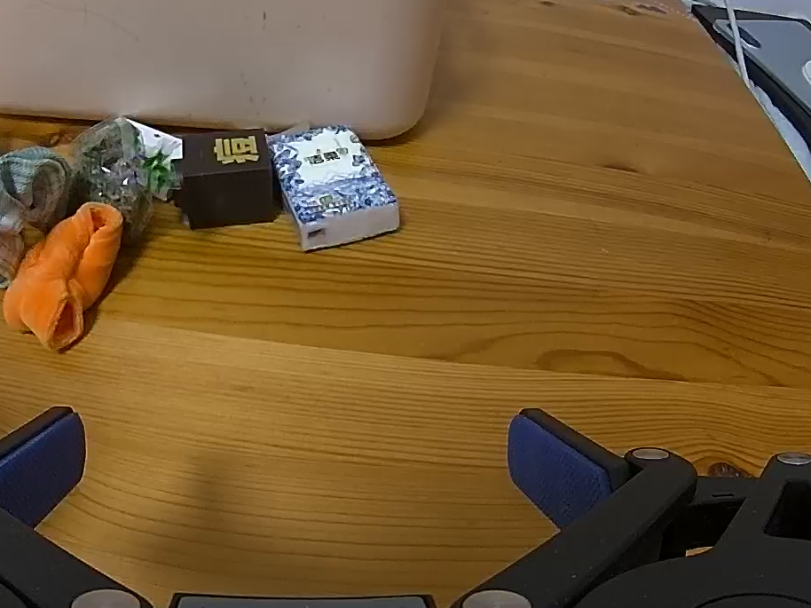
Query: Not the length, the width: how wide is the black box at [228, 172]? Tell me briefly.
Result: Probably around 4.2 centimeters.
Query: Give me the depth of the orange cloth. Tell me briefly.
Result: That's 25.4 centimeters.
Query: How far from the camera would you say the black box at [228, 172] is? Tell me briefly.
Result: Around 29.0 centimeters.
